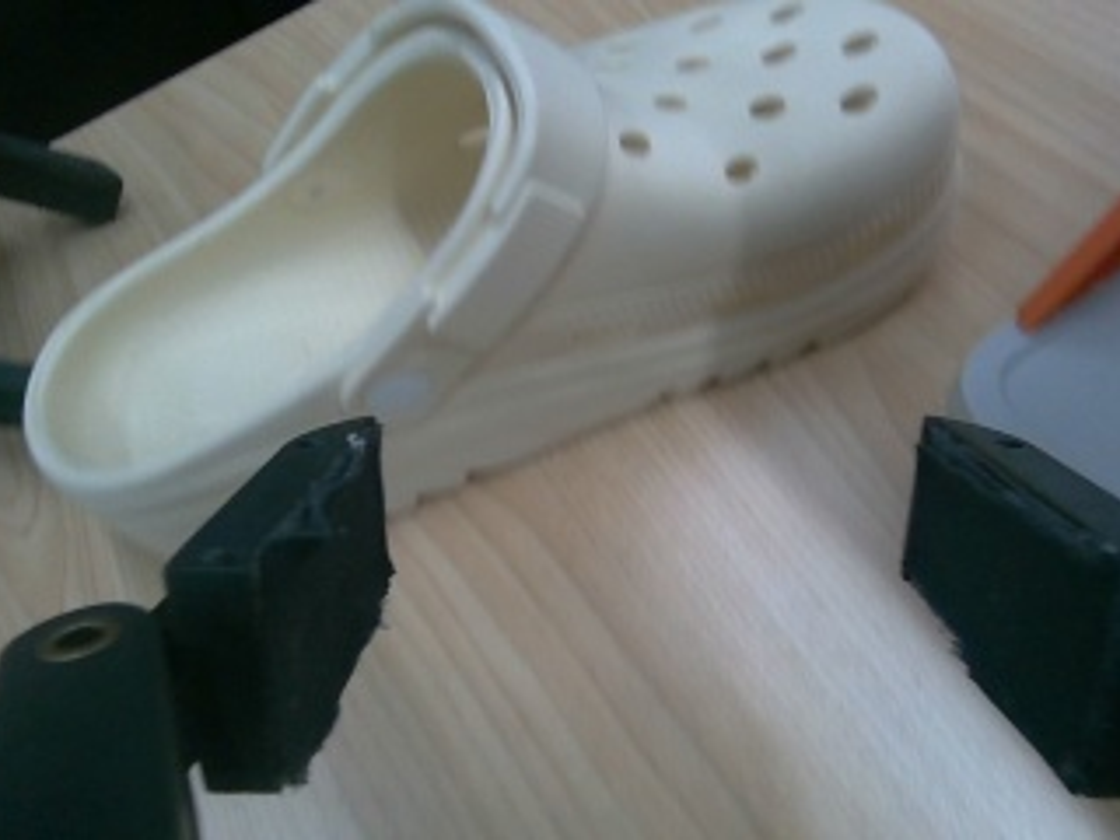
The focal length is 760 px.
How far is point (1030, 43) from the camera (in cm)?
26.8
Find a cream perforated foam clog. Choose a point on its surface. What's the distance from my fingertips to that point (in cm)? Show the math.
Where the fingertips would meet: at (640, 463), depth ≈ 11.2 cm
Cream perforated foam clog: at (547, 229), depth ≈ 14.9 cm
Forward = object depth - fingertip depth = 14.9 - 11.2 = 3.7 cm
Right of the fingertips ≈ -1.5 cm
Down from the fingertips ≈ -4.4 cm
Total distance = √(forward² + right² + down²) = √(3.7² + (-1.5)² + (-4.4)²) = 5.9 cm
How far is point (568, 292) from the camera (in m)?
0.17
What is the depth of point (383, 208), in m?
0.21
